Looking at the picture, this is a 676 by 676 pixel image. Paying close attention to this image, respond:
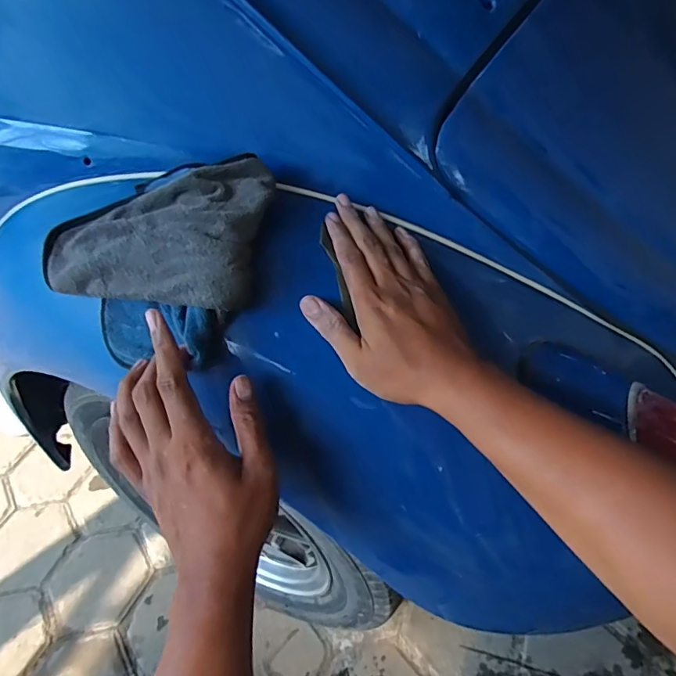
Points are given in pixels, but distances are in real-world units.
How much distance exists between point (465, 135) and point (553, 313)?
0.217m

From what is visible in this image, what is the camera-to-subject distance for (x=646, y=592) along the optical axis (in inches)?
12.23

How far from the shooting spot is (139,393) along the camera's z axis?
15.58 inches

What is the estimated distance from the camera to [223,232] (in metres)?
0.430

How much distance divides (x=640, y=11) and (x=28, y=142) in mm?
777

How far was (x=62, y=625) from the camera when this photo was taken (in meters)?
0.962

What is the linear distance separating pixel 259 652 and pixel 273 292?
756 mm

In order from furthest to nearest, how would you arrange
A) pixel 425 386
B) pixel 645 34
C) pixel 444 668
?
pixel 444 668 → pixel 645 34 → pixel 425 386

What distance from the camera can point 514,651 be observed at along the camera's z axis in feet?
2.832

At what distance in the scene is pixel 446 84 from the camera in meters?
0.484

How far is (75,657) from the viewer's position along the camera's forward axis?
0.911m

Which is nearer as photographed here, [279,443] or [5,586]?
[279,443]

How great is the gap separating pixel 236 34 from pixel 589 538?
501mm

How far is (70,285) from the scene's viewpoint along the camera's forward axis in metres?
0.468

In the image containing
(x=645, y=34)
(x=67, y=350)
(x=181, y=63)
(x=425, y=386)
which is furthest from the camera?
(x=645, y=34)

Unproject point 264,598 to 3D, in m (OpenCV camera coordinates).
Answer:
(-0.138, 0.487, 0.920)

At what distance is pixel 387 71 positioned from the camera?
47.3 centimetres

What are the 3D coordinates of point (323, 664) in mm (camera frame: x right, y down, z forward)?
(-26, 584, 882)

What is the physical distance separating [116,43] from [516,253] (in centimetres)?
45.8

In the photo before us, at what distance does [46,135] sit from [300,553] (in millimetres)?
711

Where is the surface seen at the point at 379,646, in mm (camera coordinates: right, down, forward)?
(74, 559, 893)

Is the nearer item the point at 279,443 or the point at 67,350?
the point at 279,443

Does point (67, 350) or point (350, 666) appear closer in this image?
point (67, 350)
